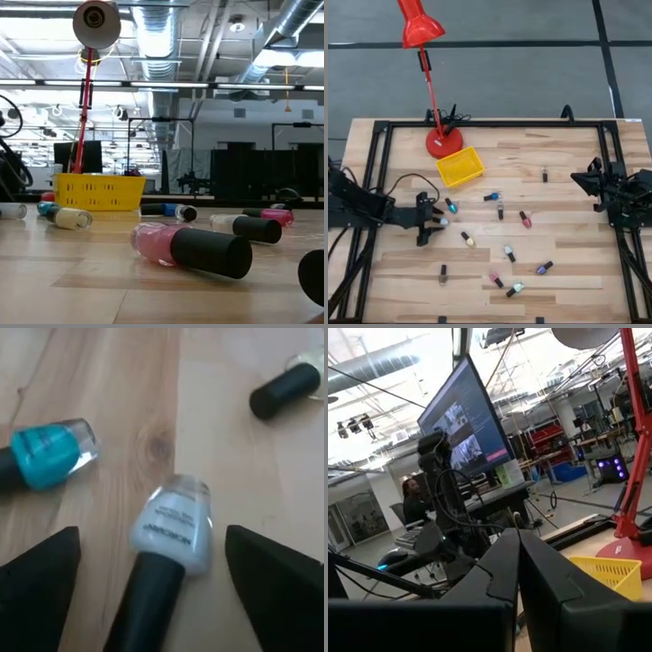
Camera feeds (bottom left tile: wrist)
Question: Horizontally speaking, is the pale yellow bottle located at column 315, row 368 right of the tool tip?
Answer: yes

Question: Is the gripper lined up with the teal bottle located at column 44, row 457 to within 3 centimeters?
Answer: no

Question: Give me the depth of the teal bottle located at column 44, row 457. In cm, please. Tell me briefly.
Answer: 11.2 centimeters, roughly.

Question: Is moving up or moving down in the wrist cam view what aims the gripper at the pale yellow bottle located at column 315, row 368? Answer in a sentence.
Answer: I'd say up.

